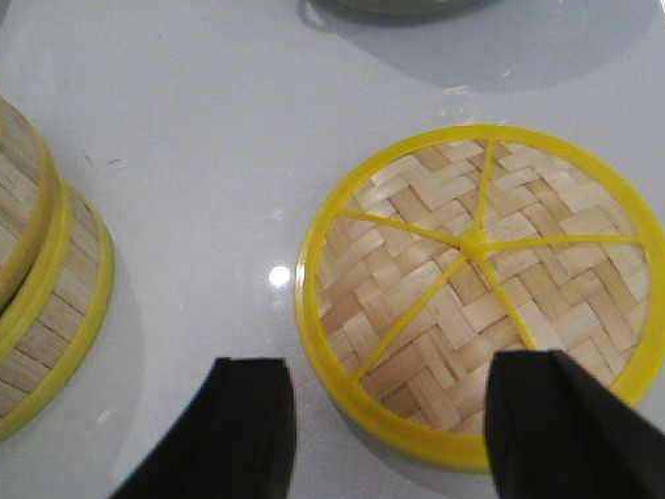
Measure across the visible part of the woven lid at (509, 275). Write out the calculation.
True size ≈ 21.8 cm
Endpoints: (314, 364), (650, 212)
Size in pixels = sqrt((650 - 314)^2 + (364 - 212)^2) = 369 px
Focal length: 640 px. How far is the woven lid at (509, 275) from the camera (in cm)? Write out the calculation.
Distance from the camera = focal length * true size / size in pixels = 640 * 21.8 / 369 = 37.8 cm
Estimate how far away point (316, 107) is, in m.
0.502
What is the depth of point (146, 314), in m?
0.423
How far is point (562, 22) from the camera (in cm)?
51.2
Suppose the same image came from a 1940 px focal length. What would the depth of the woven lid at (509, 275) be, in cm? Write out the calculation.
Distance from the camera = focal length * true size / size in pixels = 1940 * 21.8 / 369 = 114.6 cm
